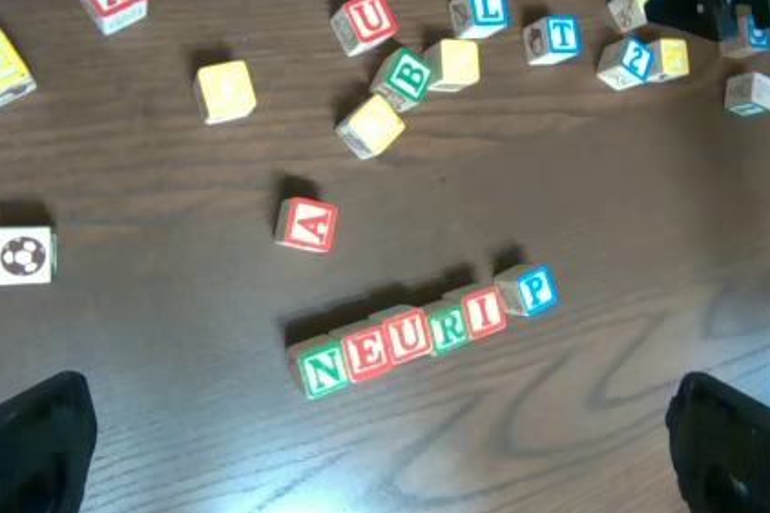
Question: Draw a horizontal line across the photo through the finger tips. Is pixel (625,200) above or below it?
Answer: Pixel (625,200) appears above the finger tips in the photo.

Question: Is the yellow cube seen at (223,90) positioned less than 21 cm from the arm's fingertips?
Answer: no

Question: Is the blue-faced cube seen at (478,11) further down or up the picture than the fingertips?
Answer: The blue-faced cube seen at (478,11) is further up in the picture.

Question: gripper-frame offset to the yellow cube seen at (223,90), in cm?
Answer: You'd move 9.4 cm to the left, 2.9 cm down and 28.5 cm forward.

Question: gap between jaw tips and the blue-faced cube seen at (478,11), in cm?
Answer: It measures 38.8 cm.

